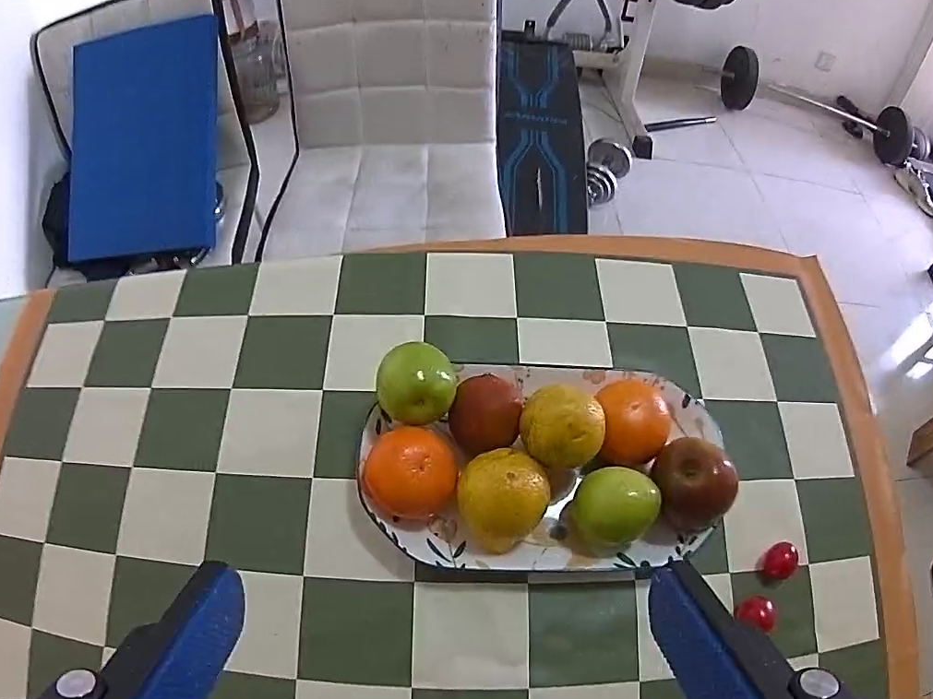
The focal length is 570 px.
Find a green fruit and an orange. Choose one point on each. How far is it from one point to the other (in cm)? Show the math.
Green fruit: at (416, 374), depth ≈ 37.5 cm
Orange: at (411, 470), depth ≈ 36.3 cm
Difference in the image plane ≈ 6.2 cm
Depth difference = 37.5 − 36.3 = 1.2 cm
Distance = √(difference in the image plane² + depth difference²) = √(6.2² + 1.2²) = 6.3 cm
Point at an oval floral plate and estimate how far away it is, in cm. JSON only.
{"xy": [436, 540], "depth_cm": 38.7}
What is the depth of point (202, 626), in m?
0.096
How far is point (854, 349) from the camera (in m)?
0.479
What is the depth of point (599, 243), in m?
0.533
